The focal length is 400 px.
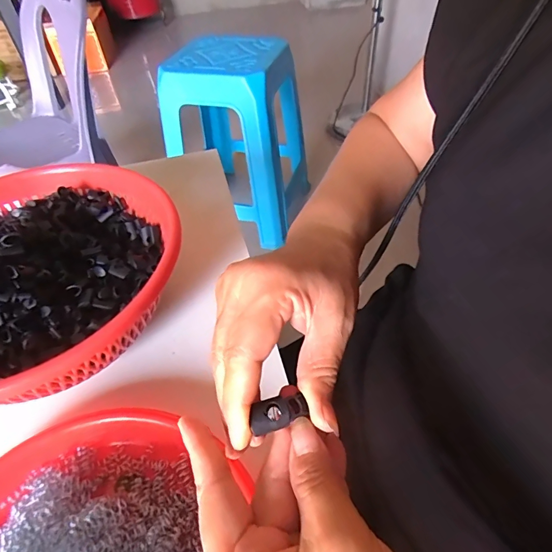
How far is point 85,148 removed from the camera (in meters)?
0.992

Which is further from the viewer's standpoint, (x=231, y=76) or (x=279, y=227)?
(x=279, y=227)

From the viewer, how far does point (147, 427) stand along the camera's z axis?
296mm

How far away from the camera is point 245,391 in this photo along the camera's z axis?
7.05 inches

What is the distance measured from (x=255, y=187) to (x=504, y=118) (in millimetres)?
901

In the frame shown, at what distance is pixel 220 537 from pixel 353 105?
5.493 ft

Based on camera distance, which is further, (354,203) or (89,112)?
(89,112)

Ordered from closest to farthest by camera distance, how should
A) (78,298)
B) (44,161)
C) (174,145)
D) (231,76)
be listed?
(78,298) → (231,76) → (174,145) → (44,161)

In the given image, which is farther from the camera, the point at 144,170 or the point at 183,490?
the point at 144,170

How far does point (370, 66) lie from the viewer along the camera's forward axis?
1493 mm

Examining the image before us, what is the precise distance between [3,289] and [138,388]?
0.422 ft

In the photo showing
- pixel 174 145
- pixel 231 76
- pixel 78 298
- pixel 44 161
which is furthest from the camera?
pixel 44 161

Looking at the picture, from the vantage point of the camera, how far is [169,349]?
1.187 feet

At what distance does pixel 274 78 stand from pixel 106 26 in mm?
1952

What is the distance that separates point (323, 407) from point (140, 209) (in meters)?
0.301

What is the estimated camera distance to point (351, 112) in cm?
159.8

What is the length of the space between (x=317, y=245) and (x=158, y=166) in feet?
1.371

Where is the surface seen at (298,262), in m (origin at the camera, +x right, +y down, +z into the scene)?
(0.012, -0.007, 0.205)

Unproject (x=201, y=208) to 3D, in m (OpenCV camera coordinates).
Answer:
(-0.099, -0.090, 0.525)

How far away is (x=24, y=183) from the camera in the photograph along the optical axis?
1.335 ft

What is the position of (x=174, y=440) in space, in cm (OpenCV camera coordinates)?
(-7.4, 12.1, 28.9)

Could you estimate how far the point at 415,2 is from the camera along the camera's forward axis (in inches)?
59.97

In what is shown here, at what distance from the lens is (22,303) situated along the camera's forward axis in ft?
1.011
